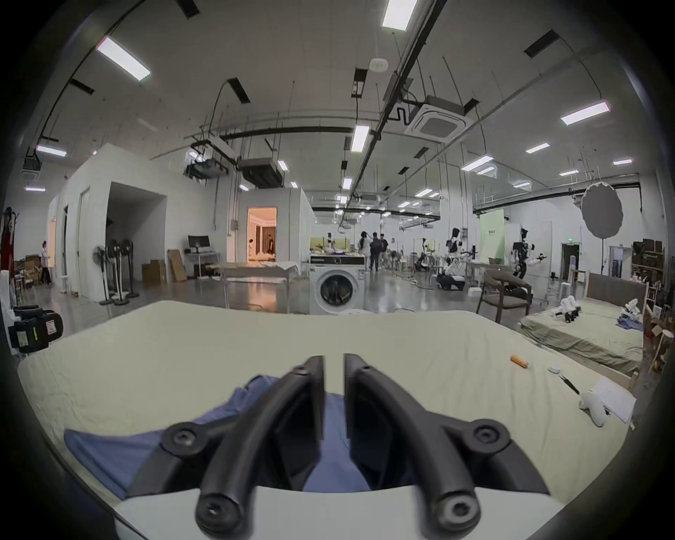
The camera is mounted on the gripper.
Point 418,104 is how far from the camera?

242.8 cm or so.

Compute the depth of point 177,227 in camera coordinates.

That's 443.0 cm.

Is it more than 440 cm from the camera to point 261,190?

yes

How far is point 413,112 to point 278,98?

Roughly 398.9 cm in a straight line.

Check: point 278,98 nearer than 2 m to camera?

no

